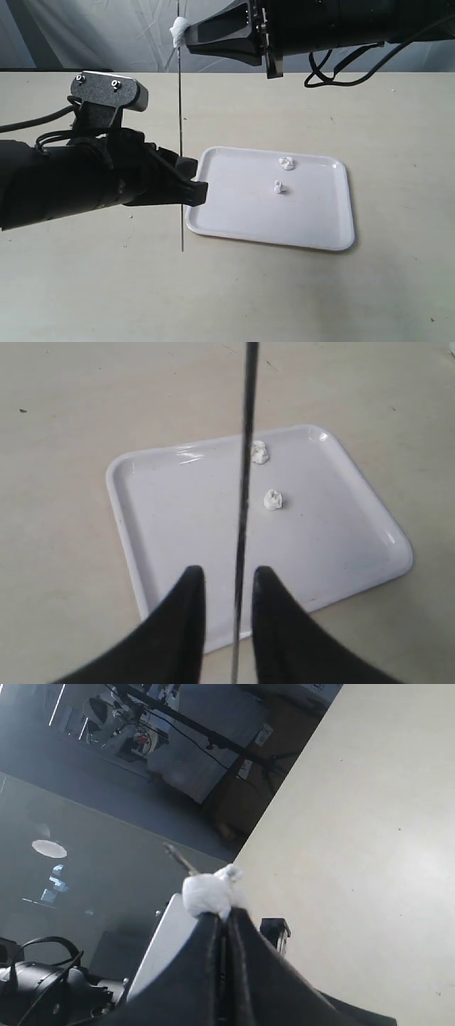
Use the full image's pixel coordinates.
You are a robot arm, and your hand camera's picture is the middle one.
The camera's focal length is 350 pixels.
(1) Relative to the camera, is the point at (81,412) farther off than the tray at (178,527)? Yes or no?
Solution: yes
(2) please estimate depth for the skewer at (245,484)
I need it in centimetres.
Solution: ~35.8 centimetres
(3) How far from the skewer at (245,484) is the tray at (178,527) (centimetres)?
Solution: ~8.6 centimetres
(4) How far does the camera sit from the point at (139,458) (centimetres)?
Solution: ~35.8 centimetres
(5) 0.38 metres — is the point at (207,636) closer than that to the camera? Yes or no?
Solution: yes
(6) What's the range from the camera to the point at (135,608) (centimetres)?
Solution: ~27.5 centimetres
